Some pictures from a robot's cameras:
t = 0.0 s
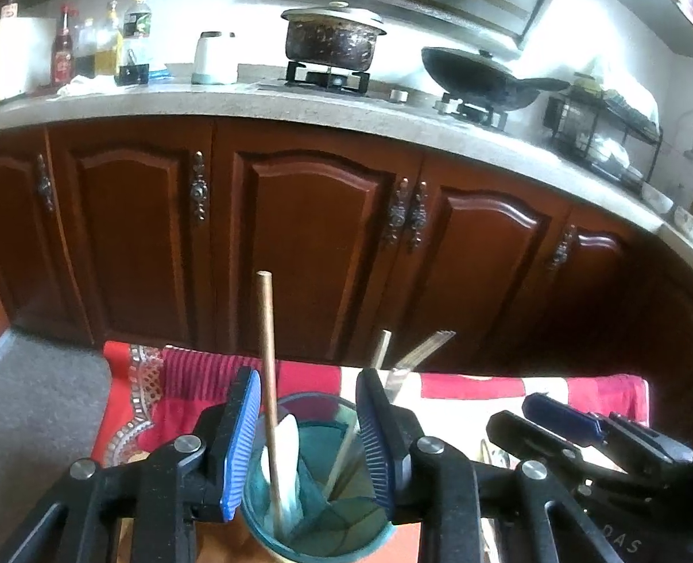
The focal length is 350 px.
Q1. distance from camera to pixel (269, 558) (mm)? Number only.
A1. 243

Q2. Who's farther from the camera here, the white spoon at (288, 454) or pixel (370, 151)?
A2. pixel (370, 151)

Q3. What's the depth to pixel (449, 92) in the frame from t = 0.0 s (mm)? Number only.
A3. 819

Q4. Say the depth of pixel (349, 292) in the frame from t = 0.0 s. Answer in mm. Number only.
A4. 815

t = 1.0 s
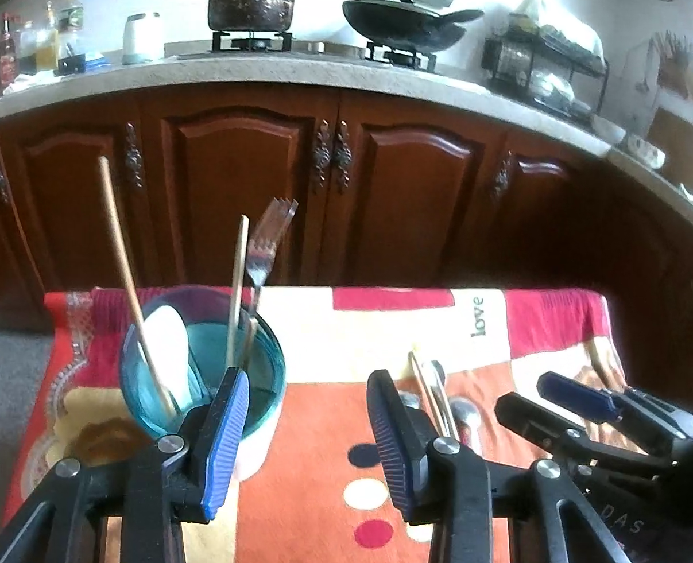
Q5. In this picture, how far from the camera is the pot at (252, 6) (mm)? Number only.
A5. 596

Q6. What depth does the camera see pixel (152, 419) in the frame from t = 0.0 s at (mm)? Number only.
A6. 331

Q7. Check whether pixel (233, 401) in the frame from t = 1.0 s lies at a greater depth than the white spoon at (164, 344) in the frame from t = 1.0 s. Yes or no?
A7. No

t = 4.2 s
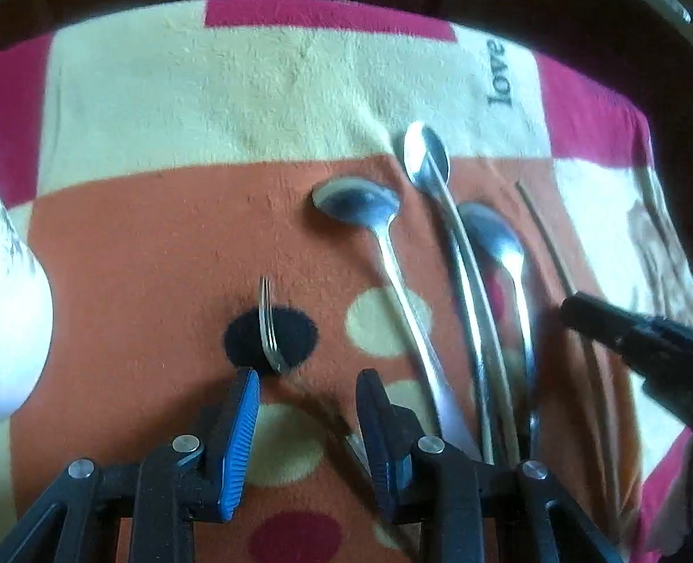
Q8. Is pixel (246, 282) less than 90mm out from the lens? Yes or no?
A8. No

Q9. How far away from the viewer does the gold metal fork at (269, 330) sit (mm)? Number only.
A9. 136

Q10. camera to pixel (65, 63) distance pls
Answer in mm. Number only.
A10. 119

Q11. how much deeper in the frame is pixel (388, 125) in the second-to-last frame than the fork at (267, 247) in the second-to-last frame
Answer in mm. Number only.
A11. 451

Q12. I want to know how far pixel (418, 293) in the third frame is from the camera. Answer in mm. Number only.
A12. 159

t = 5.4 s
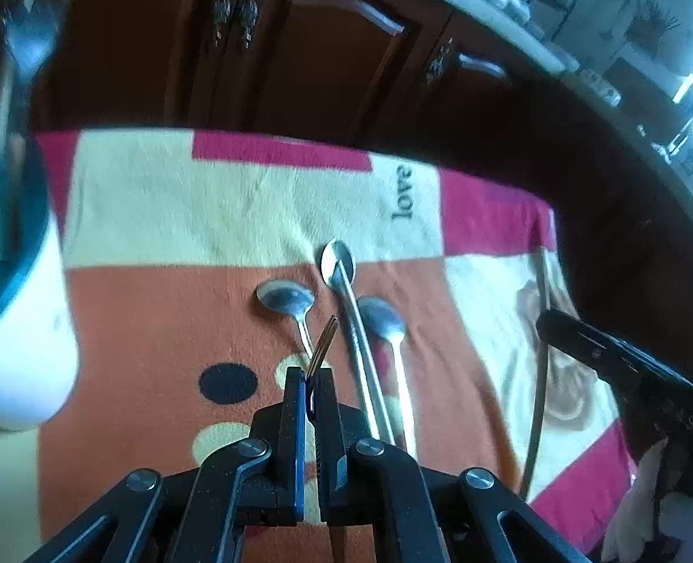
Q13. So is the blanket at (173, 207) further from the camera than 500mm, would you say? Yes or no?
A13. No

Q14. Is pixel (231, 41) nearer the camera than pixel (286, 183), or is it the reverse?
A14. pixel (286, 183)

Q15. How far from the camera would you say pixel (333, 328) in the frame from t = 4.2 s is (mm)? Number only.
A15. 143

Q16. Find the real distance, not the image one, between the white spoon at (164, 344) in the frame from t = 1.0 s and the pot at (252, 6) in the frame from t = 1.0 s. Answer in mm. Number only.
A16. 764

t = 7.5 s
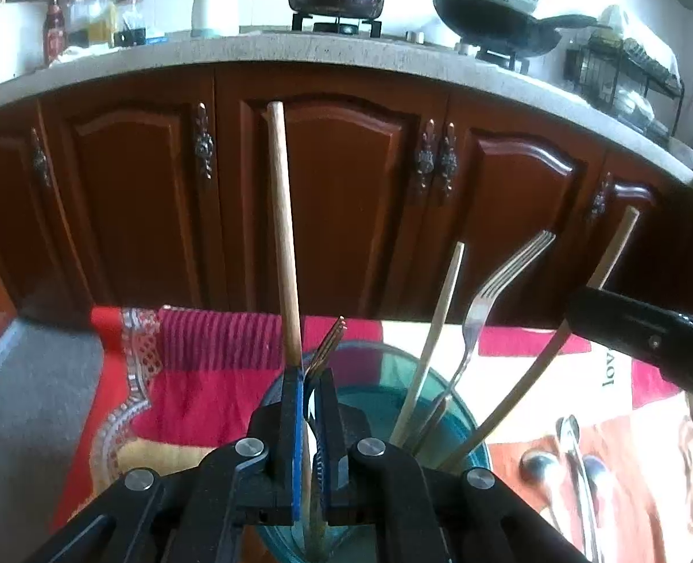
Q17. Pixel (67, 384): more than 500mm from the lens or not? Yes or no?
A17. Yes

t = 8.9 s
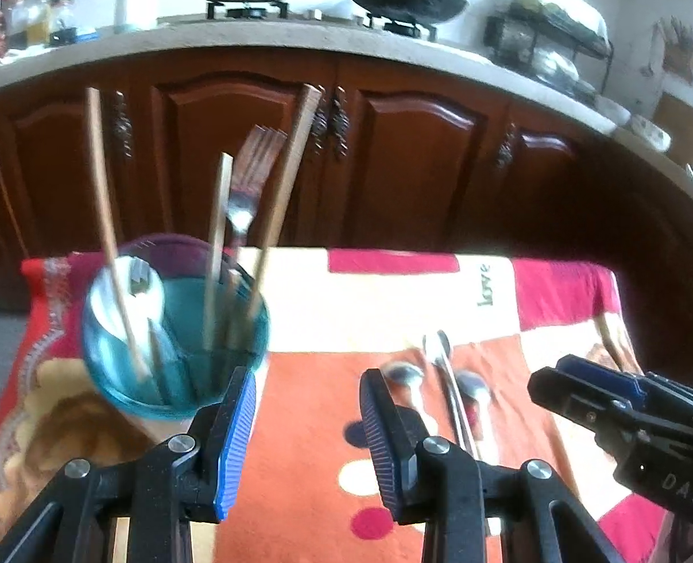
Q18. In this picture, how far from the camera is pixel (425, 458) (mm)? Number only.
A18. 75

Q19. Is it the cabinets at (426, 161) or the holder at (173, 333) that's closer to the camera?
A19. holder

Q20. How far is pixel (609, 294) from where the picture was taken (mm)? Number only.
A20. 465

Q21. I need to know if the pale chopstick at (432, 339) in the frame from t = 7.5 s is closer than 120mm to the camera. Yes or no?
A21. No

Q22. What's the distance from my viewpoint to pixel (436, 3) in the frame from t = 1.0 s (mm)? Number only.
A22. 937

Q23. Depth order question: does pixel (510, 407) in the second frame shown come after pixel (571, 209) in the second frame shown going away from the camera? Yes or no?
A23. No

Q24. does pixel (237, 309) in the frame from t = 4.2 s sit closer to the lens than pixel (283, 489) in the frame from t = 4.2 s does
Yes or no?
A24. No

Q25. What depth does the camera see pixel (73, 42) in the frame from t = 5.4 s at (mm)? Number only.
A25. 356

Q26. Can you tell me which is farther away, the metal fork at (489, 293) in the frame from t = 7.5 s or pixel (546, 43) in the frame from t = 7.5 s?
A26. pixel (546, 43) in the frame from t = 7.5 s

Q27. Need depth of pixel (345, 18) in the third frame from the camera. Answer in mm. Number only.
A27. 170

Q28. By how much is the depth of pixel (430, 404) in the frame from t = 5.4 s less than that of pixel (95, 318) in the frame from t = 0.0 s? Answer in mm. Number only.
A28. 559

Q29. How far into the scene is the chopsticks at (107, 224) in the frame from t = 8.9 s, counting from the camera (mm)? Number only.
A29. 168

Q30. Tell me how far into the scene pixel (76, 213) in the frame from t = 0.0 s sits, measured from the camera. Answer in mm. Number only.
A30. 631

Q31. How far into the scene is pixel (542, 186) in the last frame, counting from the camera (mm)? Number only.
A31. 837

